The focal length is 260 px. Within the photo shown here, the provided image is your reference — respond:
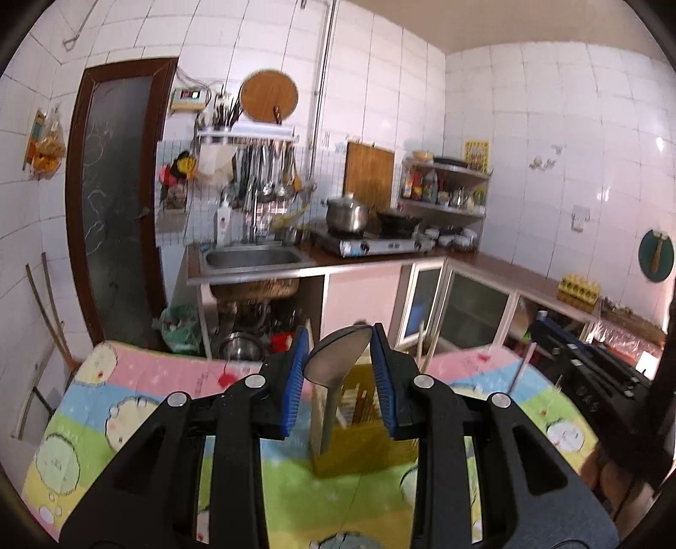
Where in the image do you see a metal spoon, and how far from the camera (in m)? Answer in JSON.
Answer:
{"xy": [338, 359], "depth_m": 0.117}

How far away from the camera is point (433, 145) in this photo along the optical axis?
2.087 m

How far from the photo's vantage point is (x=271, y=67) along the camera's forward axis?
47.41 inches

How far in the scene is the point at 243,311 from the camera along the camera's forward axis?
150.6cm

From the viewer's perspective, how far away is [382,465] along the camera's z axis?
0.284m

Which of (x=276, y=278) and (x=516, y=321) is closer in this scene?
(x=276, y=278)

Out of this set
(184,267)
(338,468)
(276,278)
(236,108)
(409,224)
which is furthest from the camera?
(409,224)

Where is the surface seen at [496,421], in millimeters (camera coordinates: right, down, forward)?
(43, 42, 52)

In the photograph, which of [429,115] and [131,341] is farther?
[429,115]

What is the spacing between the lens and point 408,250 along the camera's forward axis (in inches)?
60.22

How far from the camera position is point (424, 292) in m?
1.649

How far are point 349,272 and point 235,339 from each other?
0.684 metres

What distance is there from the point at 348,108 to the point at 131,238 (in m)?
1.614

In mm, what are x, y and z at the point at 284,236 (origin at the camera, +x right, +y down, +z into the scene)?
(-324, -195, 1538)

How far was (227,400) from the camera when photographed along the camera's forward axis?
2.51 inches

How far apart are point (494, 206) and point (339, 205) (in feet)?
4.411

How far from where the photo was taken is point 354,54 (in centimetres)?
142.6

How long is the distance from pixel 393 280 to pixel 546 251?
1.207 m
